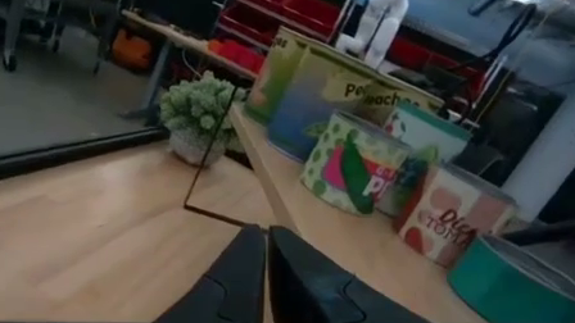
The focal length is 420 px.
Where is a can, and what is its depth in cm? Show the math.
Location: (357, 155)
Edge pixels: (316, 145), (389, 184)
Apparent size = √((389 − 316)² + (184 − 145)²) = 83 px
Actual size ≈ 5.8 cm
Depth = focal length × actual size ÷ apparent size = 420 × 5.8 ÷ 83 = 29.3 cm
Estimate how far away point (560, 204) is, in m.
4.53
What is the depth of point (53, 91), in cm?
353.9
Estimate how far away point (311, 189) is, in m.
0.31
